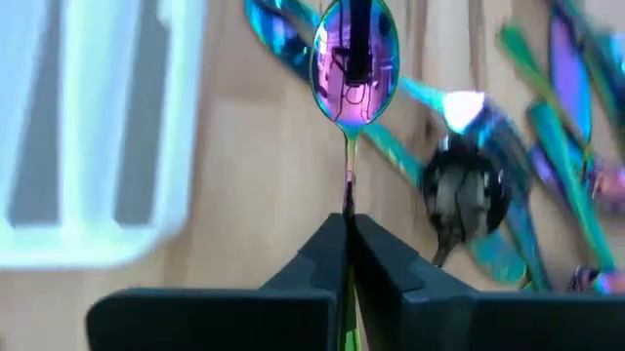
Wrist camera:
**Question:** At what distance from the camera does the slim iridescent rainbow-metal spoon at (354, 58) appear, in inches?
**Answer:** Approximately 4.0 inches.

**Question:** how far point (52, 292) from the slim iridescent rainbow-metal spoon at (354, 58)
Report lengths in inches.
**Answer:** Approximately 7.5 inches.

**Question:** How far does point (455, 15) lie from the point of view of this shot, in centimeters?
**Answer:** Approximately 19.2 centimeters.

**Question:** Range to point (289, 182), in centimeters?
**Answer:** Approximately 17.3 centimeters.

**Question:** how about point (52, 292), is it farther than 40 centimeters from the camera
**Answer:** No.

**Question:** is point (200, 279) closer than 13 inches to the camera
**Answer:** Yes.

